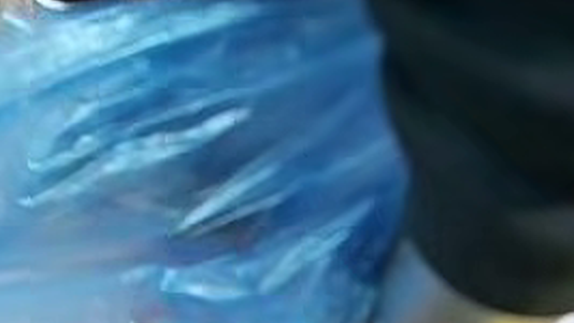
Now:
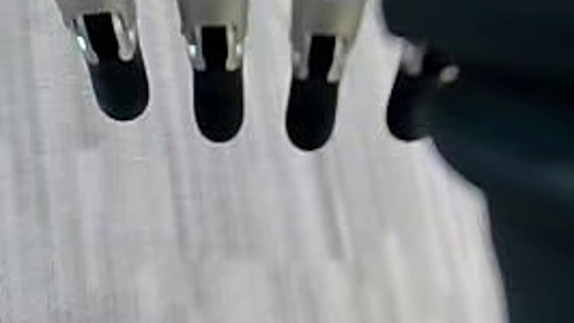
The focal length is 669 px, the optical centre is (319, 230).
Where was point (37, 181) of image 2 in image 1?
hidden
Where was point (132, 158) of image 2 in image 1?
hidden
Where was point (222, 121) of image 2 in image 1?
moved
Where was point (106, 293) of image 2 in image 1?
hidden
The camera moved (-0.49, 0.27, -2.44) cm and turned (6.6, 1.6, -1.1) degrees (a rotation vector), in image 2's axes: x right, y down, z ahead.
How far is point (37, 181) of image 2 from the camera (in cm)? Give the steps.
In image 1: hidden, so can't triangulate
Estimated depth ≈ 59.4 cm
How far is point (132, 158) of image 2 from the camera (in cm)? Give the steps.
In image 1: hidden, so can't triangulate
Estimated depth ≈ 65.2 cm
